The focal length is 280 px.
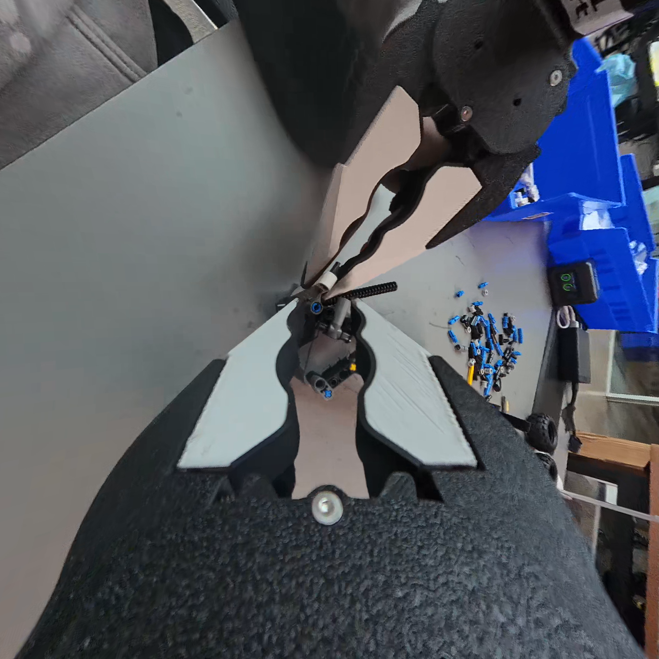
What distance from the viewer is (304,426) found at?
0.212 m

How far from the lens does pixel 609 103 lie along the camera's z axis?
0.435 metres

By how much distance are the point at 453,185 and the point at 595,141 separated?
1.769 ft

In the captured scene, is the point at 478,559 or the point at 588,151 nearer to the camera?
the point at 478,559

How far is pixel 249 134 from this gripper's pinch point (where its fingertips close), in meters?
0.147

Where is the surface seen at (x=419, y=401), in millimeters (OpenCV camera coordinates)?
(26, 21, 79)

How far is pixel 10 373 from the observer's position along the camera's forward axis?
12.7 cm

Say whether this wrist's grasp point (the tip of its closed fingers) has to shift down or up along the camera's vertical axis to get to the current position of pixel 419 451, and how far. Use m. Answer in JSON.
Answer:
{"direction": "down", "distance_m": 0.043}

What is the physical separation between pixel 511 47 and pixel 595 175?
51.4 cm

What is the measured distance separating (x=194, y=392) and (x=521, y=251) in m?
0.540

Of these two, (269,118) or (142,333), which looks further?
(269,118)

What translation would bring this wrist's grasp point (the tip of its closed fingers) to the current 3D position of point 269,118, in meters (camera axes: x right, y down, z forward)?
(-0.045, -0.146, 0.057)

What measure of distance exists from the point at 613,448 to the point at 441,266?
8.480 feet

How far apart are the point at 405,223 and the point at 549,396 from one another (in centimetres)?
51.3

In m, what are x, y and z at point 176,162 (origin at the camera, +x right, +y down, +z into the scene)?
(-0.095, -0.104, 0.172)

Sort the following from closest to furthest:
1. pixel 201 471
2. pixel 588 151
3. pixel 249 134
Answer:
1. pixel 201 471
2. pixel 249 134
3. pixel 588 151

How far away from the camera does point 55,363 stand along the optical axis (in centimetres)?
13.6

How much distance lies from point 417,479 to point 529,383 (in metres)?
0.485

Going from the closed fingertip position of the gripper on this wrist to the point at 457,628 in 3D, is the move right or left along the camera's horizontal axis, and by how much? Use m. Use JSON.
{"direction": "right", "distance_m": 0.018}

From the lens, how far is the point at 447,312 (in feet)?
1.074

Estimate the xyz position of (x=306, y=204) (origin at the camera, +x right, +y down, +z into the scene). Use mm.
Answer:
(-19, -101, 224)

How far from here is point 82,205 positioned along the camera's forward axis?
145 mm

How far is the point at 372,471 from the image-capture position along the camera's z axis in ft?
0.253

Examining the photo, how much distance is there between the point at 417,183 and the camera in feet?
0.492

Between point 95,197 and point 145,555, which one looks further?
point 95,197

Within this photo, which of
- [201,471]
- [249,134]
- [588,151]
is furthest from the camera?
[588,151]

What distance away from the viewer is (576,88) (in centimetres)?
45.0
